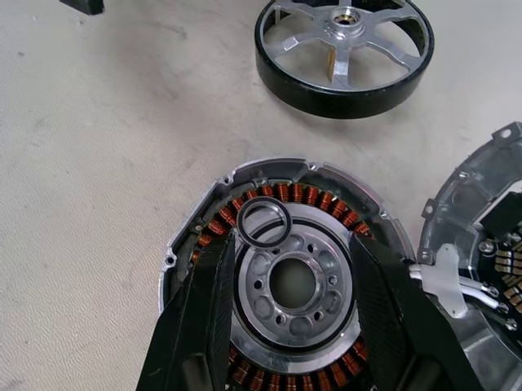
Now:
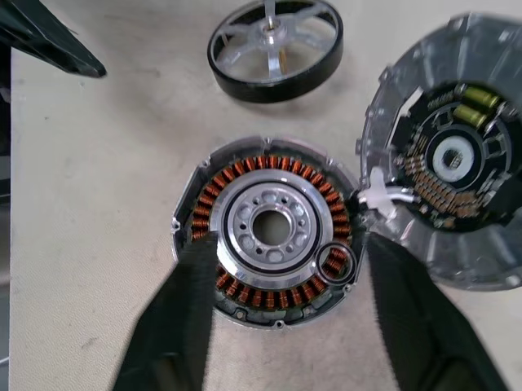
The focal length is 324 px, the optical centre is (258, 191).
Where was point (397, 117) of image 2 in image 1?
[504, 193]
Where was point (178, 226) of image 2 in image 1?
[173, 261]
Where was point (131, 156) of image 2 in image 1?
[126, 137]
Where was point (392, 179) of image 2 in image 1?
[470, 267]
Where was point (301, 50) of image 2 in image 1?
[363, 57]
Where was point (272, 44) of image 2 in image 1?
[341, 41]
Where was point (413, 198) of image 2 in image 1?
[497, 303]
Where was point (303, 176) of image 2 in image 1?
[345, 223]
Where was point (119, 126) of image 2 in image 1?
[119, 92]
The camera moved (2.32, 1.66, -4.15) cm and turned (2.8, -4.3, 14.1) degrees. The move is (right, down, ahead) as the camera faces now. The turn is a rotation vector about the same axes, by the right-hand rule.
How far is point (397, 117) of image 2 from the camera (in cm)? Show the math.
In image 1: (504, 193)
Lens distortion: small
Without the rotation = (504, 193) rotated by (-2.8, 4.3, -14.1) degrees = (538, 143)
Parallax in x = 538 − 397 = 141 px
Pixels from centre = 538 − 258 = 280 px
Depth = (focal length × move right − pixels from centre × move ahead) / parallax = (324 × 2.32 − 280 × (-4.15)) / 141 = (751.68 − (-1162)) / 141 = 1913.68 / 141 = 13.6 cm
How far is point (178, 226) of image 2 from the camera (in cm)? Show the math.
In image 1: (173, 261)
Lens distortion: small
Without the rotation = (173, 261) rotated by (-2.8, 4.3, -14.1) degrees = (219, 292)
Parallax in y = 292 − 226 = 66 px
Pixels from centre = 292 − 191 = 101 px
Depth = (focal length × move down − pixels from centre × move ahead) / parallax = (324 × 1.66 − 101 × (-4.15)) / 66 = (537.84 − (-419.15)) / 66 = 956.99 / 66 = 14.5 cm
